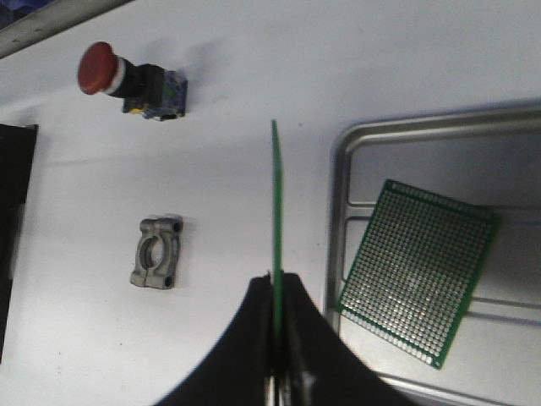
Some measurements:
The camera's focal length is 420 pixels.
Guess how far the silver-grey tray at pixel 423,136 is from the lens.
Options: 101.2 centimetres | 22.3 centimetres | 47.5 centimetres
22.3 centimetres
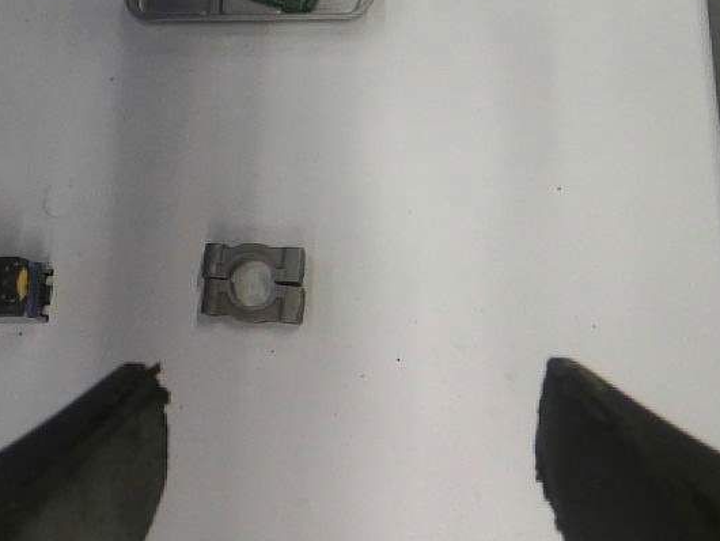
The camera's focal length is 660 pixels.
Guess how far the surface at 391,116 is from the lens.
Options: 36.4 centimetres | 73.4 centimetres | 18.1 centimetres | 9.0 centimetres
36.4 centimetres
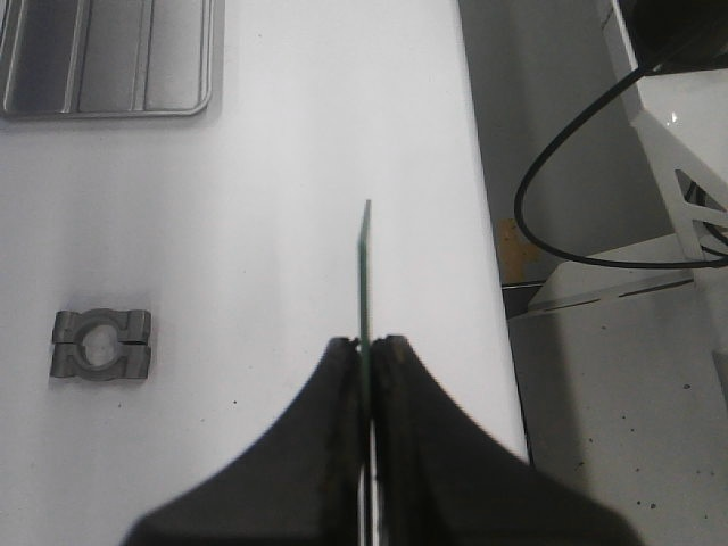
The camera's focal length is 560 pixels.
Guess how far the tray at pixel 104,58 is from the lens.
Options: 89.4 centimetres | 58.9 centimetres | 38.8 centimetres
38.8 centimetres
